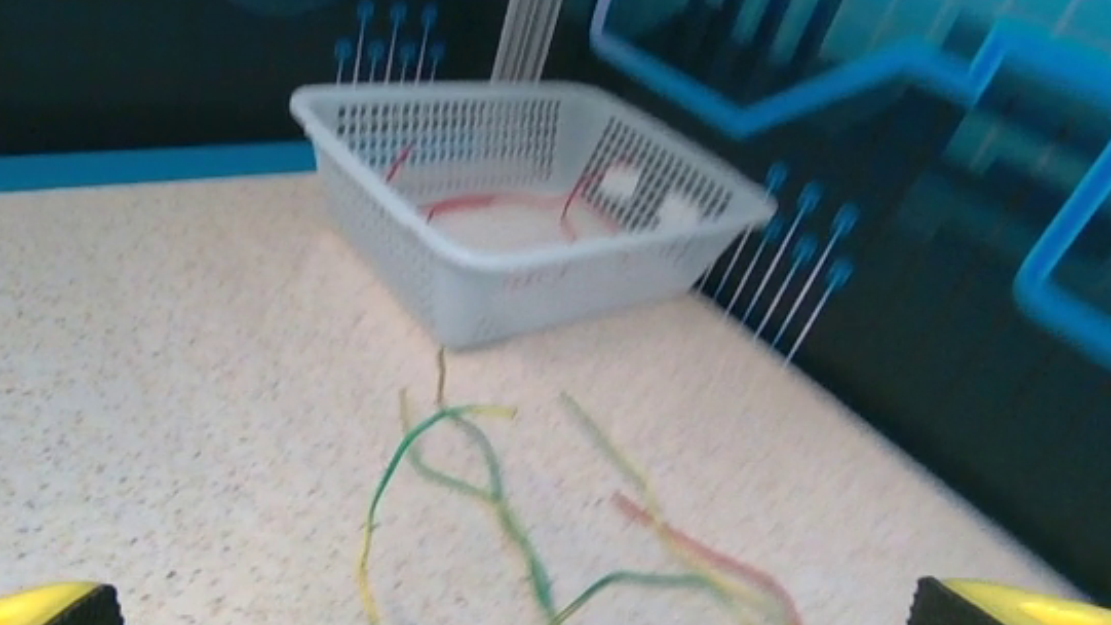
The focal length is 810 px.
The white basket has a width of 368 millimetres.
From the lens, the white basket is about 741 millimetres away.
